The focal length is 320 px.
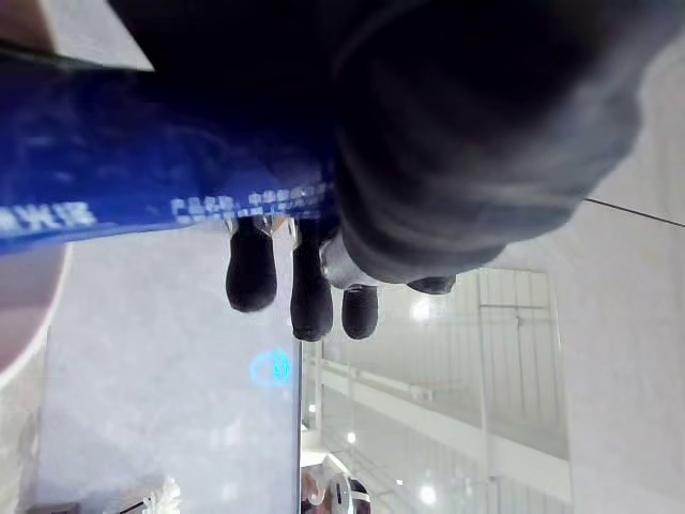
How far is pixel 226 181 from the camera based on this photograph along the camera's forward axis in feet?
0.241

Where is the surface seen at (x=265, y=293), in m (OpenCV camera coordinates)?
(-0.037, 0.011, 0.143)

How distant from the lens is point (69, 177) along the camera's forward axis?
0.203ft

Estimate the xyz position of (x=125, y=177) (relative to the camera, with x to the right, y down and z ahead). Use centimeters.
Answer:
(-4.5, -1.8, 6.5)

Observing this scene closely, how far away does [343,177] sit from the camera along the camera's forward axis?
0.075 meters

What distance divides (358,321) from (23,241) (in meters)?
0.100

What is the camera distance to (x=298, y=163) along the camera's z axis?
82 millimetres

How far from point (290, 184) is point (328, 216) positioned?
2.0 cm

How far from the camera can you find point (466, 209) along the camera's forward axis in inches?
2.55

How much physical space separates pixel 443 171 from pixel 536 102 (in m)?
0.017

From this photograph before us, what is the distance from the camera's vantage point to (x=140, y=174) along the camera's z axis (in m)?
0.065

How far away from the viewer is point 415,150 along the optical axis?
0.060 metres

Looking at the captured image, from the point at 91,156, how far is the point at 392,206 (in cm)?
5.8

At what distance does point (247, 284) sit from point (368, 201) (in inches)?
3.31

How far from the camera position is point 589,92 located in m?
0.046

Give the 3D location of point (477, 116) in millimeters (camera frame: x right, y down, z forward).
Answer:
(20, -24, 51)

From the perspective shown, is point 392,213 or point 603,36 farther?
point 392,213

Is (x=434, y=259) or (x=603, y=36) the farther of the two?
(x=434, y=259)

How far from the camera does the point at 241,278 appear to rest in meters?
0.136

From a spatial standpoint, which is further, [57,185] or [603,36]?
[57,185]

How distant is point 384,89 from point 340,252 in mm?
66
